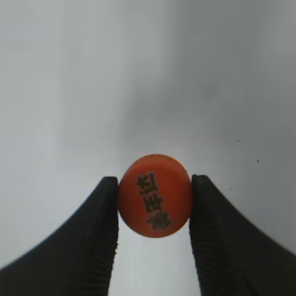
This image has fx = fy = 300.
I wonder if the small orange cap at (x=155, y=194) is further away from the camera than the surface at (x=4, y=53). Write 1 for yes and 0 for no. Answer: 0
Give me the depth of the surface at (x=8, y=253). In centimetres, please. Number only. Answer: 18.0
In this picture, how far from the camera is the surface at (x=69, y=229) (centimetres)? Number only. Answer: 8.3
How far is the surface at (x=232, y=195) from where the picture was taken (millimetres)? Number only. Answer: 159
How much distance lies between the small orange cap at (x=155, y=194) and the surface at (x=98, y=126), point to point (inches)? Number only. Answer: 2.7
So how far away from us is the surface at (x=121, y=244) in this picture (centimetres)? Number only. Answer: 17.1
